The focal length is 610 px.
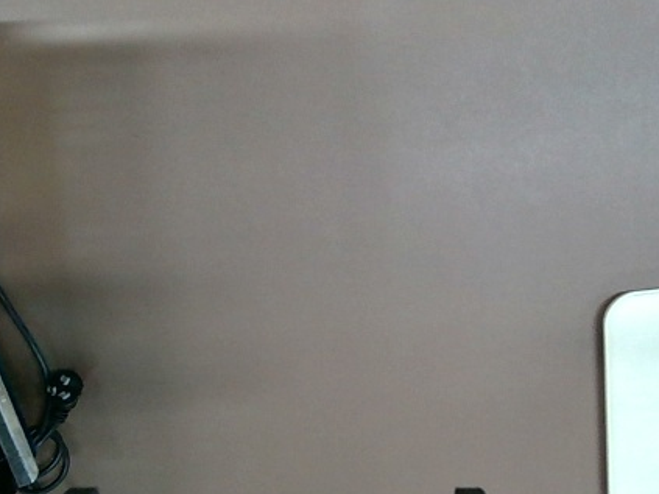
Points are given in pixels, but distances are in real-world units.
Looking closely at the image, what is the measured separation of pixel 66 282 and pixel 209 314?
0.141m

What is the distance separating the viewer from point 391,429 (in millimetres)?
615

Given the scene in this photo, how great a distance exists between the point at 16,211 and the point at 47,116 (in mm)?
95

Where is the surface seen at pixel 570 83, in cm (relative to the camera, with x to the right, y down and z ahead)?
(23.2, -15.7, 58.3)

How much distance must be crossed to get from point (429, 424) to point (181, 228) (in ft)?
1.048

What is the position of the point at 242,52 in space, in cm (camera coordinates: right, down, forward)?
(-8.1, -18.1, 57.7)

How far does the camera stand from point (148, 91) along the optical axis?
57.8 cm

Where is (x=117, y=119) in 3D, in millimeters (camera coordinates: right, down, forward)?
(-199, -120, 579)

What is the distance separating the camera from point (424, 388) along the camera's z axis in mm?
610

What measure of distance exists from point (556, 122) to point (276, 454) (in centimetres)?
43.4

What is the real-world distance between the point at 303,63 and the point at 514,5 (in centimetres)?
20.6

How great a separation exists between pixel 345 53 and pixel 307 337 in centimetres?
27.5

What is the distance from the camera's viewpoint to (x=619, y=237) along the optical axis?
597 mm

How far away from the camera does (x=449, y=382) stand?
24.03 inches

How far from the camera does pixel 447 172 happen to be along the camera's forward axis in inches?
23.18

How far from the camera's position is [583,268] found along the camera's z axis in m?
0.600

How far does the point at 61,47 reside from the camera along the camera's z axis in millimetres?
572

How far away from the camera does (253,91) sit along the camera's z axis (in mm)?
580
